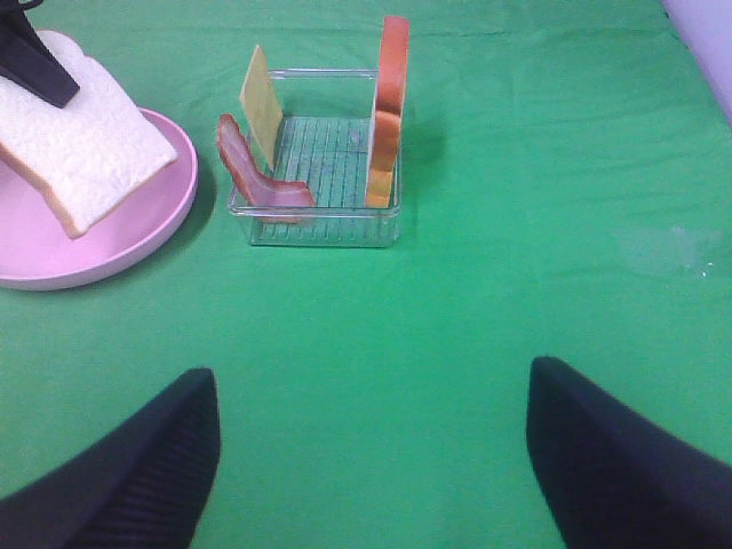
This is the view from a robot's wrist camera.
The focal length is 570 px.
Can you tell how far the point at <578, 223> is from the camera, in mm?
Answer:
Around 484 millimeters
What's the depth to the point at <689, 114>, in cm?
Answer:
Around 57.9 centimeters
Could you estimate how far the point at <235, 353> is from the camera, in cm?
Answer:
Around 40.7 centimeters
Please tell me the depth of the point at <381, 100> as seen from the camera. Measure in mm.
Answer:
Around 419 millimeters
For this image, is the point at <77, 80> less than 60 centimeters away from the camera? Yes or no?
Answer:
Yes
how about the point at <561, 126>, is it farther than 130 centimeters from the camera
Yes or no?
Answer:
No
